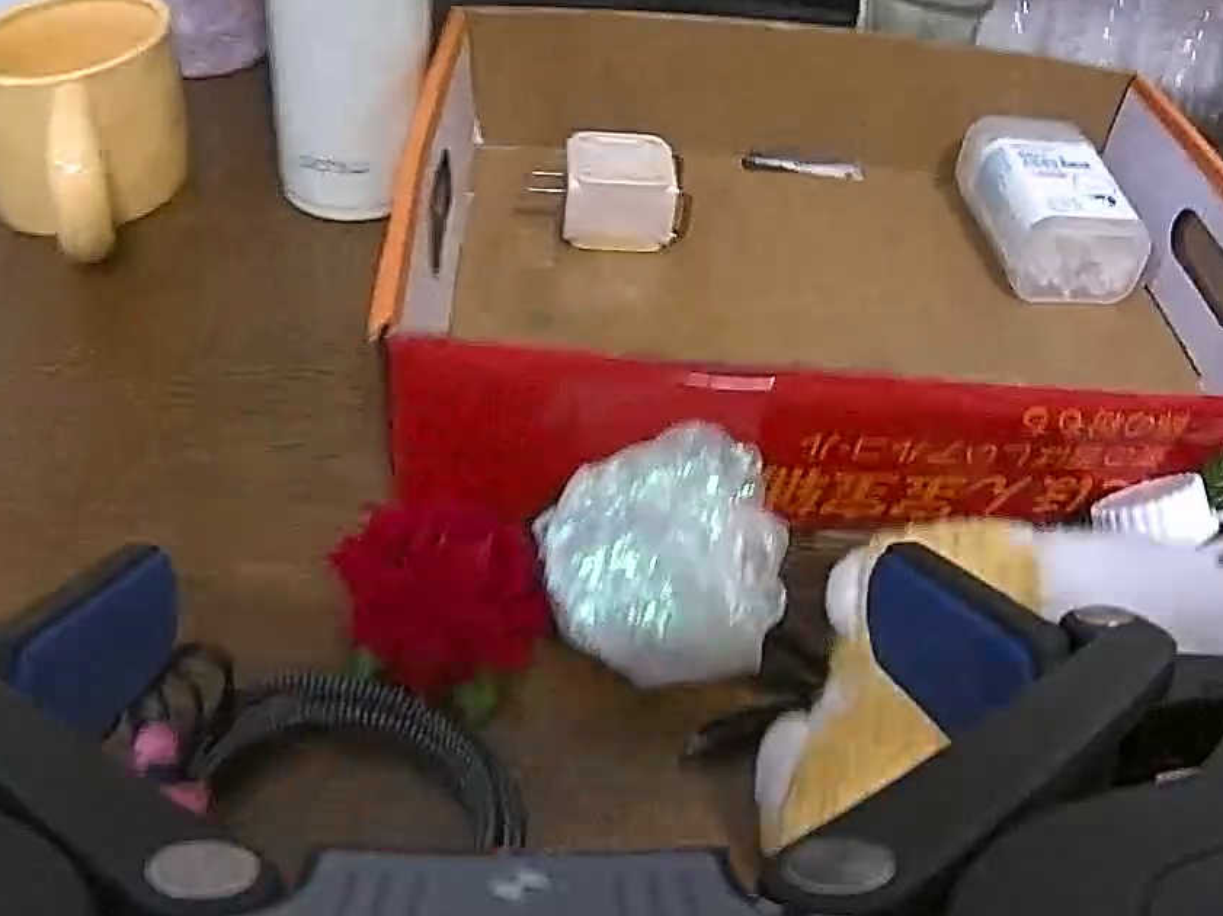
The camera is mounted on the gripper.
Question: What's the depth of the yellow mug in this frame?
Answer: It's roughly 38.5 cm from the lens.

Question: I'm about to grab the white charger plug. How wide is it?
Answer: 4.6 cm

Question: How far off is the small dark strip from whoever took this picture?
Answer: Depth: 49.9 cm.

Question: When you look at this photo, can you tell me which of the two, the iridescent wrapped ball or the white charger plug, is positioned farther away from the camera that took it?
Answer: The farther one is the white charger plug.

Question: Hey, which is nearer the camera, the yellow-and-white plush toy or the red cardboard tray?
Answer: The yellow-and-white plush toy.

